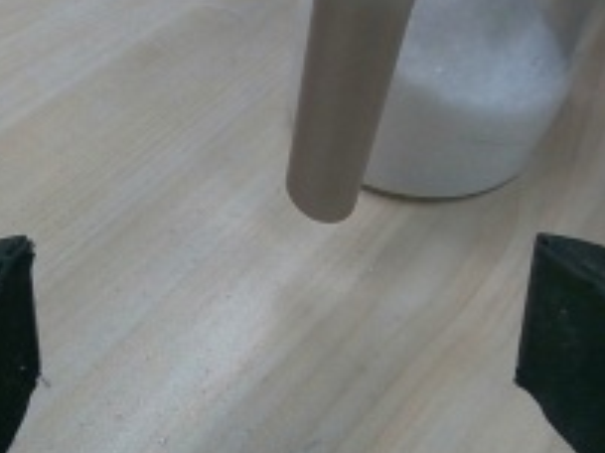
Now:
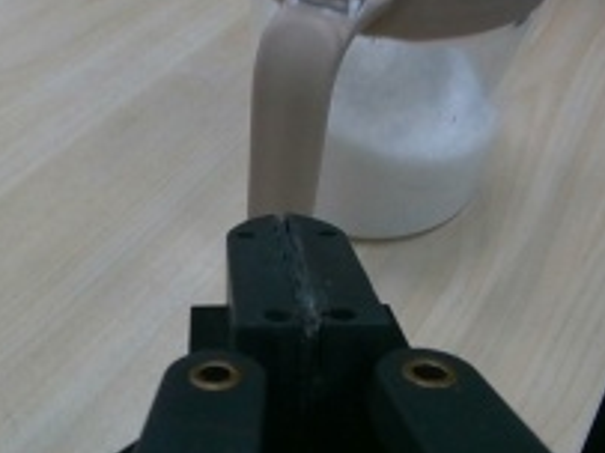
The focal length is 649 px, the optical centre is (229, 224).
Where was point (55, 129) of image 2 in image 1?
[70, 60]
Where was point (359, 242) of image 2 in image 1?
[404, 201]
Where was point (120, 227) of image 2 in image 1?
[138, 170]
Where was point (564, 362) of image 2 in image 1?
out of view
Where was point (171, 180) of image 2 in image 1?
[196, 121]
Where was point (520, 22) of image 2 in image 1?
out of view
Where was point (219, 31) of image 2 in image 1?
out of view
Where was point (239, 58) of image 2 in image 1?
out of view
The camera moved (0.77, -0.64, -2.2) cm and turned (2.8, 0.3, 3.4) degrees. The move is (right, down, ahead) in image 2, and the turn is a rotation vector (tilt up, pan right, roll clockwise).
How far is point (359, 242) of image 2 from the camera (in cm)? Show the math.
Match in image 1: (404, 201)
Lens distortion: small
Without the rotation = (404, 201) rotated by (-2.8, -0.3, -3.4) degrees = (399, 223)
Disparity in x = 399 - 359 = 40 px
Pixels from centre = 399 - 229 = 170 px
Depth = (focal length · move right - pixels from centre · move ahead) / disparity = (649 · 0.77 - 170 · (-2.2)) / 40 = (499.73 - (-374)) / 40 = 873.73 / 40 = 21.8 cm
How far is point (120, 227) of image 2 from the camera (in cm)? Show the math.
Match in image 1: (138, 170)
Lens distortion: small
Without the rotation = (138, 170) rotated by (-2.8, -0.3, -3.4) degrees = (133, 207)
Disparity in y = 207 - 227 = -20 px
Pixels from centre = 207 - 224 = -17 px
Depth = (focal length · move down - pixels from centre · move ahead) / disparity = (649 · (-0.64) - (-17) · (-2.2)) / (-20) = (-415.36 - 37.4) / (-20) = -452.76 / (-20) = 22.6 cm
